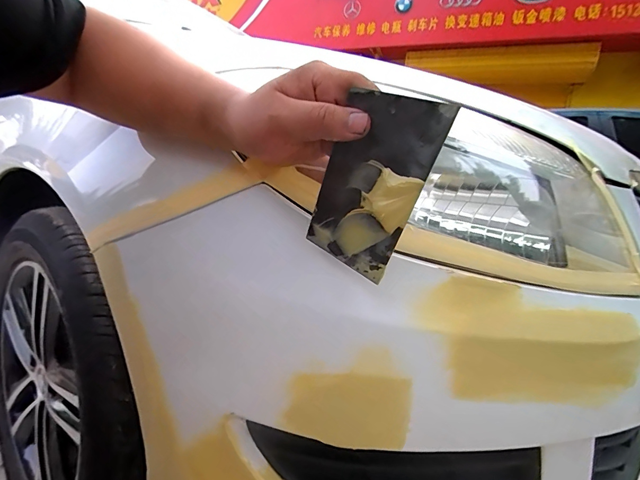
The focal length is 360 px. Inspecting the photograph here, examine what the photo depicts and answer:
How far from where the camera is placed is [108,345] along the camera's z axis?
441mm

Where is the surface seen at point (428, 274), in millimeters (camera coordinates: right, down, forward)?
(97, 31, 319)

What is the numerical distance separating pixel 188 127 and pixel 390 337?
0.264m

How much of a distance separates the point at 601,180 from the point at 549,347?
20.6 cm

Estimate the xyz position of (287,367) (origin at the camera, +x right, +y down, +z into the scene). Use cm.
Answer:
(-3.0, 11.9, 33.1)

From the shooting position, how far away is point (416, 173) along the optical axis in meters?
0.235

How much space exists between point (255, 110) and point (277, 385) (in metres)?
0.242

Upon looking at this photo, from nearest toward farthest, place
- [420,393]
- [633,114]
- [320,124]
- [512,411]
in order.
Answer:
[320,124] < [420,393] < [512,411] < [633,114]

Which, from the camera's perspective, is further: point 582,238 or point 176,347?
point 582,238

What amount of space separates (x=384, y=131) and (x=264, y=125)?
84 millimetres

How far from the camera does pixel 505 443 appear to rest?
35.5cm

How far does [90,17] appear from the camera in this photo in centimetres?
33.9

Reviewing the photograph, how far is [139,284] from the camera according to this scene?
1.241ft

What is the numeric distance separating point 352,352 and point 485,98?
42.6cm

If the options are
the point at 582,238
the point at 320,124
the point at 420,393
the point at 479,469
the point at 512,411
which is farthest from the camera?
the point at 582,238

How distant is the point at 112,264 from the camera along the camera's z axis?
393mm

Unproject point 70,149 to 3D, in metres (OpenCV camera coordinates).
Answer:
(-0.529, -0.192, 0.752)

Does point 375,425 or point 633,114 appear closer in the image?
point 375,425

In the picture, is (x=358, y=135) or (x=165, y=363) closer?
(x=358, y=135)

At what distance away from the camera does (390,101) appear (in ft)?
0.760

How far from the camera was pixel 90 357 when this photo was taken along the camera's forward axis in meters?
0.441

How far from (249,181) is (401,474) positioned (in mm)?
341

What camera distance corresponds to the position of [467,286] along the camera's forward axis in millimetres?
329
